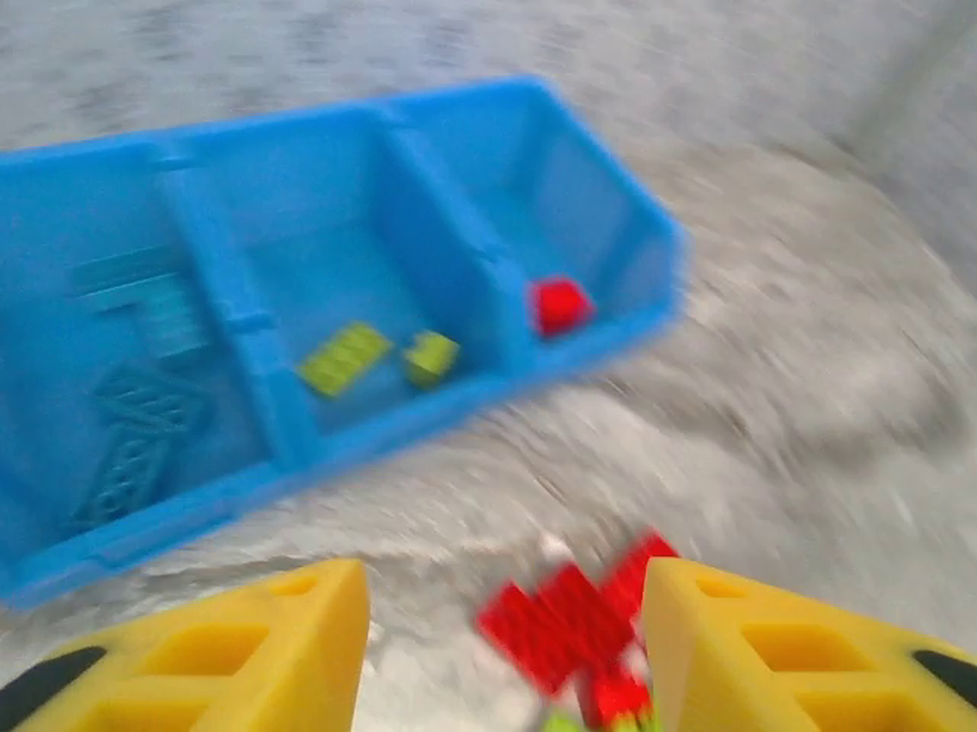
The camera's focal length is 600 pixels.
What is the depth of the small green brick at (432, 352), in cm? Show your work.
Actual size: about 3.9 cm
Edges: (413, 381), (443, 337)
Apparent size = sqrt((443 - 413)^2 + (381 - 337)^2) = 53 px
Distance from the camera = focal length * actual size / apparent size = 600 * 3.9 / 53 = 44.2 cm
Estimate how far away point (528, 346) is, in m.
0.401
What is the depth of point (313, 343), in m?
0.449
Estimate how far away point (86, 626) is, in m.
0.324
